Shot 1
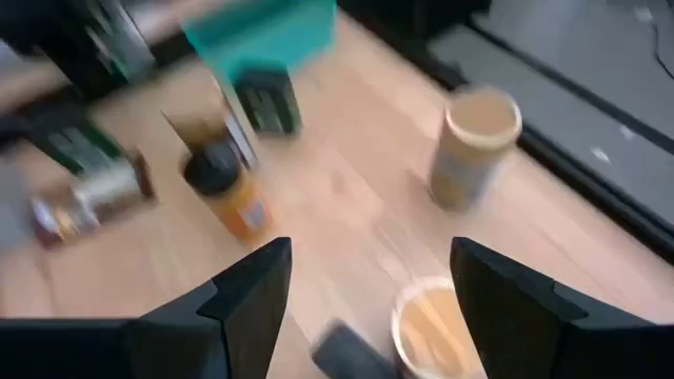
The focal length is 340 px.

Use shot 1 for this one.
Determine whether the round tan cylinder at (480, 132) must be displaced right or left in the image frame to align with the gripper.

left

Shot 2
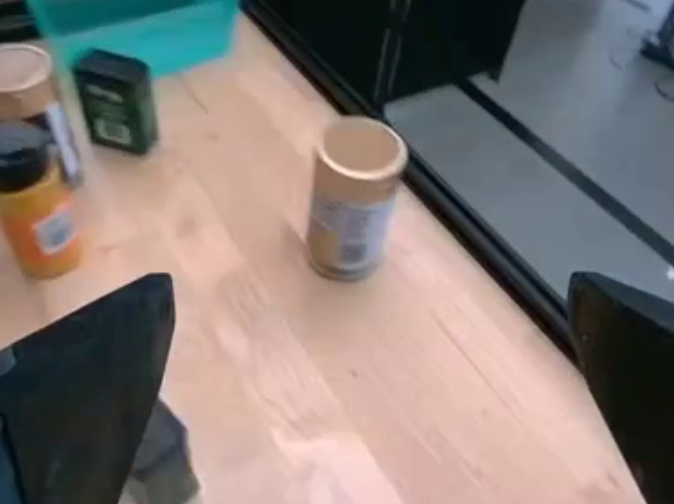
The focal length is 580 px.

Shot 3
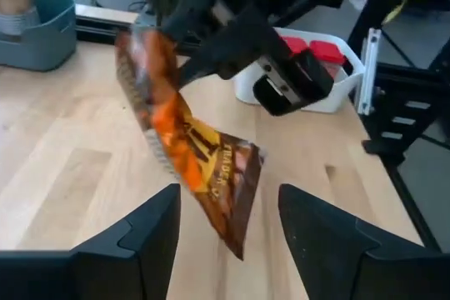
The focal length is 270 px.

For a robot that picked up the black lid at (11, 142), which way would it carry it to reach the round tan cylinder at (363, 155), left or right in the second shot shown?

right

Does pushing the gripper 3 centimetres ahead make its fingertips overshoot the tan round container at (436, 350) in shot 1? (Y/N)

N

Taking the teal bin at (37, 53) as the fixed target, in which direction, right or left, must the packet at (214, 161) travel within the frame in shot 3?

left

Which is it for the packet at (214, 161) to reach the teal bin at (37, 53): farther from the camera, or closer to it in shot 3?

farther

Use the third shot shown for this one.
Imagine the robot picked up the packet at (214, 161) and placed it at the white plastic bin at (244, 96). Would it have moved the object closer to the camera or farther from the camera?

farther

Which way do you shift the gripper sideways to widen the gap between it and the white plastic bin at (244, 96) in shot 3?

left

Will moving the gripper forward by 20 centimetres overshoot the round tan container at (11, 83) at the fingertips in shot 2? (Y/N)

N

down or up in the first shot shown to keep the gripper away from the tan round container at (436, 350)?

up

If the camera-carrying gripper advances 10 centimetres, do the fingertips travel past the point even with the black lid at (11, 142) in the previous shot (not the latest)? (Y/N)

N

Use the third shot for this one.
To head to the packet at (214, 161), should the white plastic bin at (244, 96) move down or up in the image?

down

